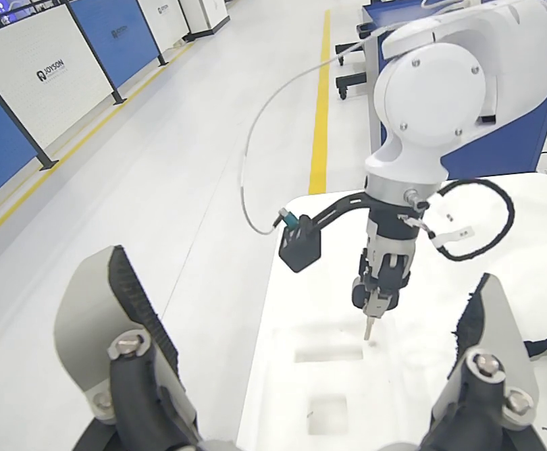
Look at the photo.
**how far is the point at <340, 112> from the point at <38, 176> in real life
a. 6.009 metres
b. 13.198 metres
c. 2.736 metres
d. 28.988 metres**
c

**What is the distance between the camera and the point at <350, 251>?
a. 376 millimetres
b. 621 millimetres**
b

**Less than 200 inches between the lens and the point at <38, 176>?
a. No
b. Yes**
b

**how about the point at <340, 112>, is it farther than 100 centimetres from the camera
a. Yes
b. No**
a

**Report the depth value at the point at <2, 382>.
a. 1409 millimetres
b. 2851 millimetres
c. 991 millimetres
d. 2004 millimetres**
a

